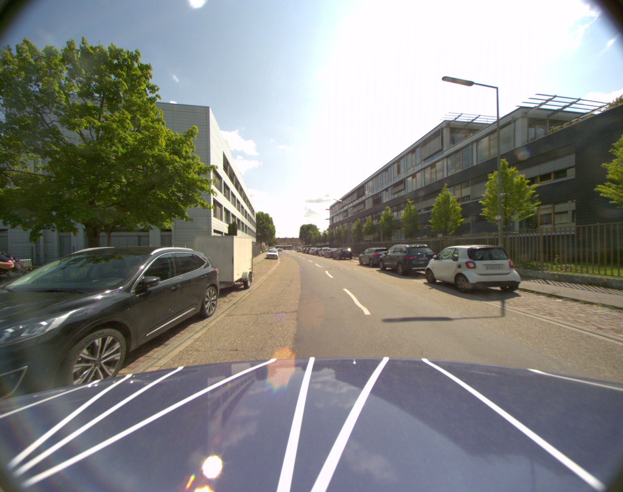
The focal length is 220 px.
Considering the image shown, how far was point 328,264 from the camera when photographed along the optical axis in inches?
836

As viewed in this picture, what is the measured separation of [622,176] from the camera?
687 cm

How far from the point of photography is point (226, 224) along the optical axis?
27518mm

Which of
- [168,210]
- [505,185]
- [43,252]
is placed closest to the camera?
[168,210]

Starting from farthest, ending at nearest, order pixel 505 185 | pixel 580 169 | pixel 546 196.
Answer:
pixel 546 196 > pixel 580 169 > pixel 505 185

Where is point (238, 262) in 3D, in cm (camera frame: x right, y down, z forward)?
(-267, 49, 783)

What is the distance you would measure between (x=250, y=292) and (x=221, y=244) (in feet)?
7.72

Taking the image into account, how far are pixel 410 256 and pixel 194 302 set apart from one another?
382 inches

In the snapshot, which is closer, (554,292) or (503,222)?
(554,292)

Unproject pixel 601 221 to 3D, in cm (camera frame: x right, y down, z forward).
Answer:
(1801, -165, 1365)

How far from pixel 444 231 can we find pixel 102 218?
1944 centimetres

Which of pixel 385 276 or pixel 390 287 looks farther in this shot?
pixel 385 276

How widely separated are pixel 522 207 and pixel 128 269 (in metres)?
15.2

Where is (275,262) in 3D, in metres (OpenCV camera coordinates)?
(-4.35, 1.65, 25.57)

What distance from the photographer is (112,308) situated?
2.76 metres

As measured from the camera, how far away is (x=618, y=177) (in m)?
6.91

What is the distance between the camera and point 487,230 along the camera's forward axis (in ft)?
69.6

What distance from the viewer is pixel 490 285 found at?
21.7ft

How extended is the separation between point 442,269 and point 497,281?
5.38ft

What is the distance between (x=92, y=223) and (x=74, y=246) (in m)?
18.3

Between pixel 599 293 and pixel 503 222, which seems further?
pixel 503 222

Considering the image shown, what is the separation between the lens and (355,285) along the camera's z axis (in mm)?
9153

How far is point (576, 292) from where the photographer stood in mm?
6510
